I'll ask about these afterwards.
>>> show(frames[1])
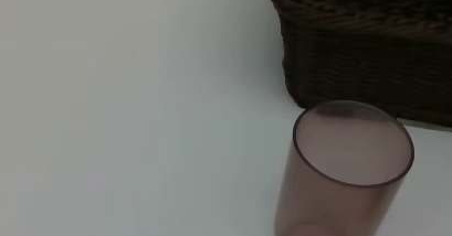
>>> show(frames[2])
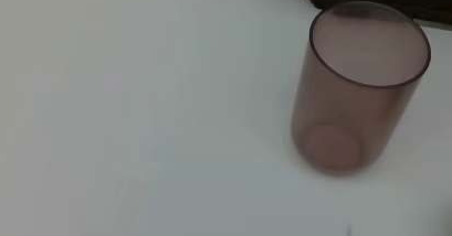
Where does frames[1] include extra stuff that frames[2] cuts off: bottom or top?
top

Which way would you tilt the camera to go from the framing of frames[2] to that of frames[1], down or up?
up

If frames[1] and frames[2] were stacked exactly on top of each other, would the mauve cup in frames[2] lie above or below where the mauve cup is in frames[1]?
above

